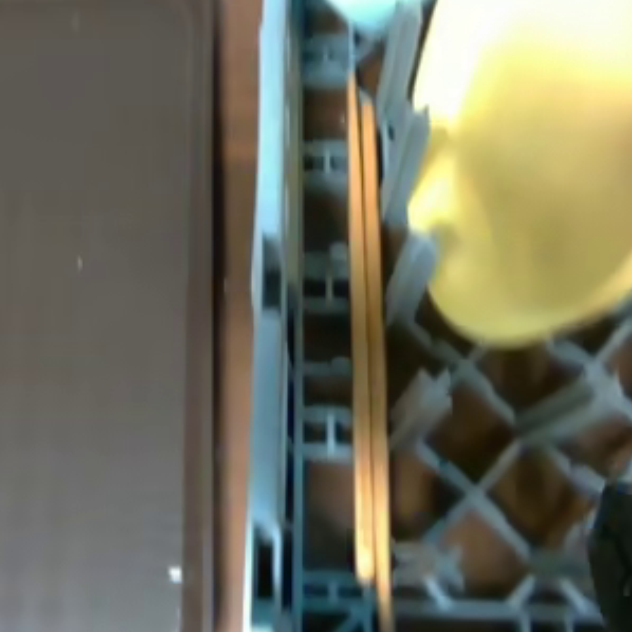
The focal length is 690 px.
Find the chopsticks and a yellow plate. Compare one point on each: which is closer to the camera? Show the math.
Chopsticks: pixel (368, 343), depth ≈ 30.5 cm
Yellow plate: pixel (584, 132), depth ≈ 24.1 cm
Compare the depths: 24.1 < 30.5
Closer: yellow plate
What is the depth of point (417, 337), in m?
0.309
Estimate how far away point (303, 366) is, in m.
0.307
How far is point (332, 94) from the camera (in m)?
0.363
